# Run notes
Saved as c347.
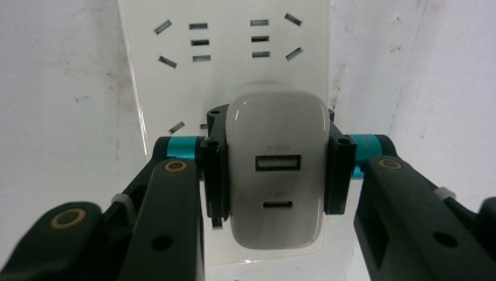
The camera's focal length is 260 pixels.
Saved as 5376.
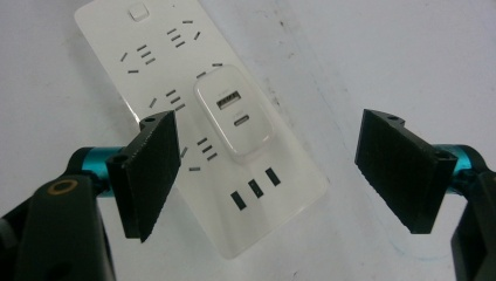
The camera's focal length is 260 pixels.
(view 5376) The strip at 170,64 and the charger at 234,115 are 2.4 in apart.
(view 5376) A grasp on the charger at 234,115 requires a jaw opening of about 1.5 in.
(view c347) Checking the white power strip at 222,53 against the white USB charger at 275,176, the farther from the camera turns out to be the white power strip.
